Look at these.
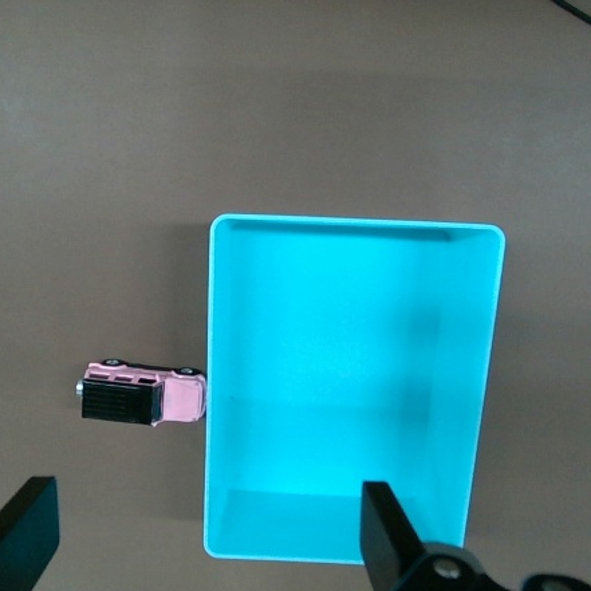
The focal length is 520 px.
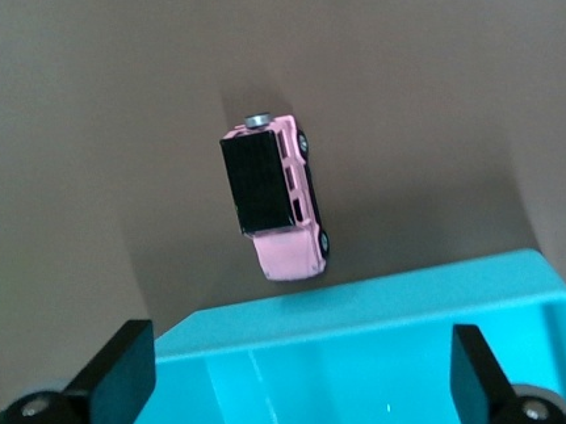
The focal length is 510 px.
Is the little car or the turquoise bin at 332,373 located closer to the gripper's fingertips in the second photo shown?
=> little car
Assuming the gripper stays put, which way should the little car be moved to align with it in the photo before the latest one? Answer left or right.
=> right
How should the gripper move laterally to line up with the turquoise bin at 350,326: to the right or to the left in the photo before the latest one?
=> right
